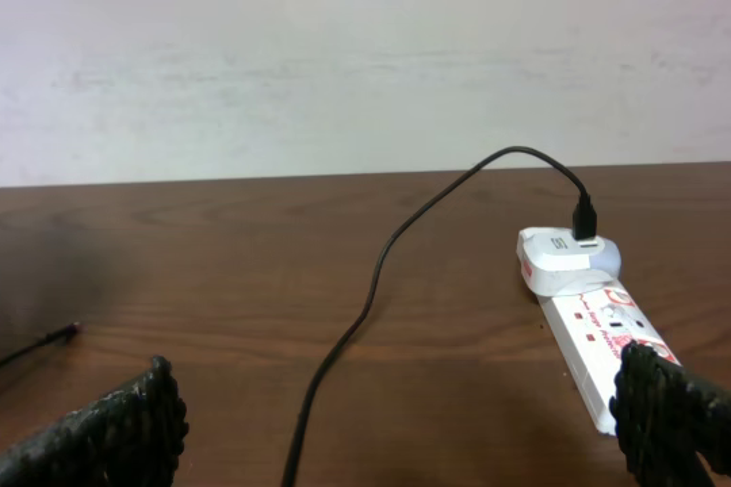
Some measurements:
[INFO] the strip at (601, 337) offset from gripper (L/R): 14.2 cm right
[INFO] the strip at (601, 337) distance from lens: 29.2 cm
